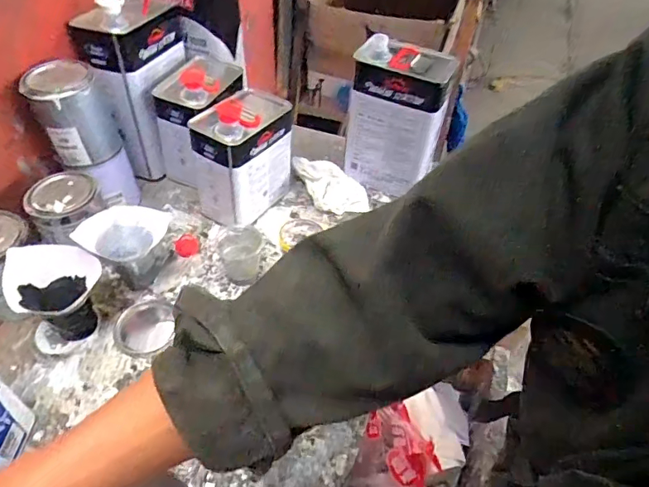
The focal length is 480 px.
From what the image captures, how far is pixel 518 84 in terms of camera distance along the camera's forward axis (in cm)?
261.3

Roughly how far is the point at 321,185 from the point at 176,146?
0.276m

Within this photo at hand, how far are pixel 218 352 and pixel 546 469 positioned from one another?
232mm

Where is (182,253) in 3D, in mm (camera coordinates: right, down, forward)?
(-242, 18, 824)

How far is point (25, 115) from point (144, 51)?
8.46 inches

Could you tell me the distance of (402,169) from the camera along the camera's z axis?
0.916m

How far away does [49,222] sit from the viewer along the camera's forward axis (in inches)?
28.08

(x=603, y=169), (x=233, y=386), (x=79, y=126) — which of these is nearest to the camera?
(x=603, y=169)

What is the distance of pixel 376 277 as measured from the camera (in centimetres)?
27.5

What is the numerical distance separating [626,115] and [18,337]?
30.68 inches

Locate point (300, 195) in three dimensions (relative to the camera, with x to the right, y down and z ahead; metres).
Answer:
(-0.045, -0.092, 0.929)

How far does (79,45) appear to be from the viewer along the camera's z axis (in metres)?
0.800

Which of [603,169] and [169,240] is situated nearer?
[603,169]

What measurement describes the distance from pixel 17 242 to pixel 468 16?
3.526 ft

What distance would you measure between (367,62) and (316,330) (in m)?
0.653

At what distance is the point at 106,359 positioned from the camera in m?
0.684

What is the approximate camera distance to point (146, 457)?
25.8 centimetres

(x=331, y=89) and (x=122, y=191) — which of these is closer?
(x=122, y=191)

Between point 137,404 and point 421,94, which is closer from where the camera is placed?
point 137,404

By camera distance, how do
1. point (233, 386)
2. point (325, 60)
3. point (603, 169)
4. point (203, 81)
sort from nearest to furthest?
point (603, 169) < point (233, 386) < point (203, 81) < point (325, 60)

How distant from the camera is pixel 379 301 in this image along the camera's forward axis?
0.905 ft

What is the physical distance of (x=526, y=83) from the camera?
2.634m

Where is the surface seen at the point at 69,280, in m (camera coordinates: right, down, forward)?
(-0.358, 0.052, 0.676)
